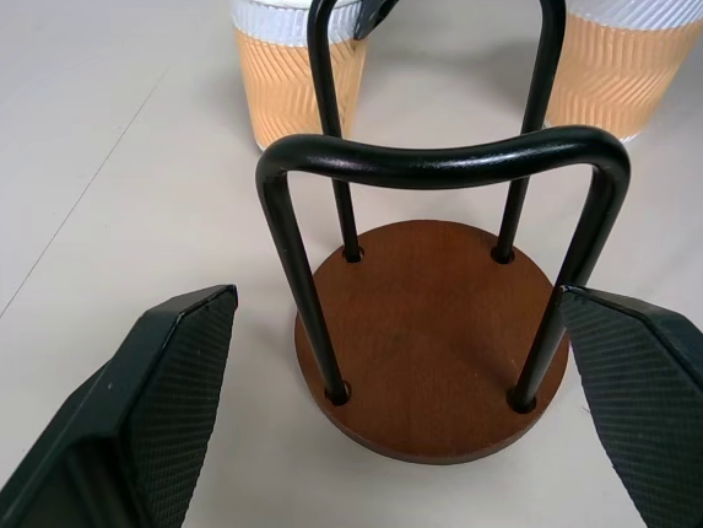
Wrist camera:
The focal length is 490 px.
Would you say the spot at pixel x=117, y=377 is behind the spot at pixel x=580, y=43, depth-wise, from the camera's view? Nope
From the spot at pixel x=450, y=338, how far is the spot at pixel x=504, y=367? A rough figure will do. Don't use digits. Two centimetres
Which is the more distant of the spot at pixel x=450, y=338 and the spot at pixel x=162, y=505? The spot at pixel x=450, y=338
